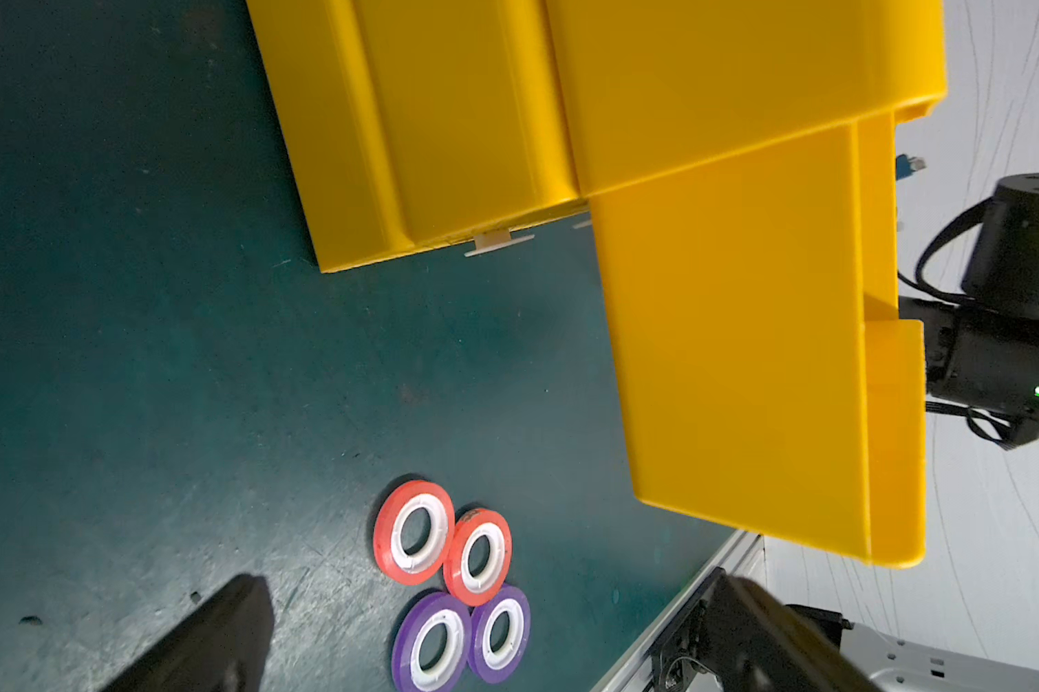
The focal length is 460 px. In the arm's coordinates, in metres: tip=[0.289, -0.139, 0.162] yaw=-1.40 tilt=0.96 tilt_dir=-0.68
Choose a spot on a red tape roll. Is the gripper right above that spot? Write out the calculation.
Red tape roll: pixel (483, 523)
Going straight down, the gripper lands at: (239, 496)
Gap right in the image ≈ 0.140 m
Gap up in the image ≈ -0.035 m
Image right, in the arm's axes = (cos(yaw), sin(yaw)) = (cos(-1.40), sin(-1.40)) = (0.170, -0.985)
Image up, in the arm's axes = (-sin(yaw), cos(yaw)) = (0.985, 0.170)
Move = gap right × image right + gap up × image up = 0.140 × (0.170, -0.985) + (-0.035) × (0.985, 0.170) = (-0.011, -0.144) m
Goal = tip + move = (0.289, -0.139) + (-0.011, -0.144) = (0.278, -0.283) m
Distance to move = √((-0.011)² + (-0.144)²) = 0.144 m
Lined up (within 0.02 m)? 0.144 ≥ 0.02, so no
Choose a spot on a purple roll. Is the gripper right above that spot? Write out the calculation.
Purple roll: pixel (437, 611)
Going straight down, the gripper lands at: (239, 496)
Gap right in the image ≈ 0.106 m
Gap up in the image ≈ -0.075 m
Image right, in the arm's axes = (cos(yaw), sin(yaw)) = (cos(-1.40), sin(-1.40)) = (0.170, -0.985)
Image up, in the arm's axes = (-sin(yaw), cos(yaw)) = (0.985, 0.170)
Move = gap right × image right + gap up × image up = 0.106 × (0.170, -0.985) + (-0.075) × (0.985, 0.170) = (-0.056, -0.117) m
Goal = tip + move = (0.289, -0.139) + (-0.056, -0.117) = (0.233, -0.256) m
Distance to move = √((-0.056)² + (-0.117)²) = 0.130 m
Lined up (within 0.02 m)? 0.130 ≥ 0.02, so no
